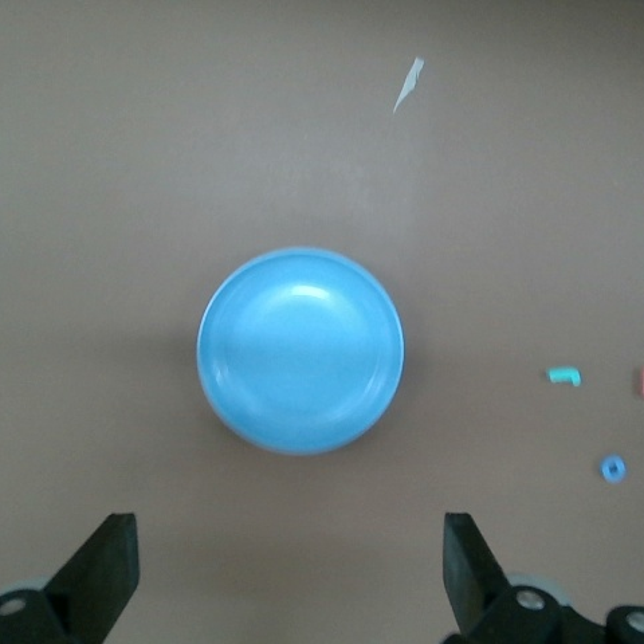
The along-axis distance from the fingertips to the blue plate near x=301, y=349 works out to 35.3 cm.
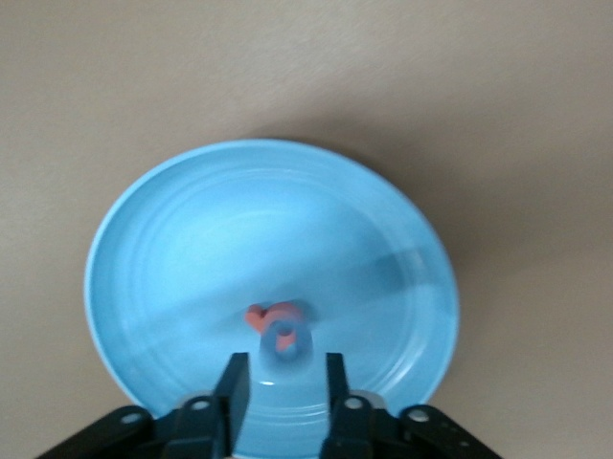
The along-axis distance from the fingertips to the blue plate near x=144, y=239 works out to 4.1 cm.
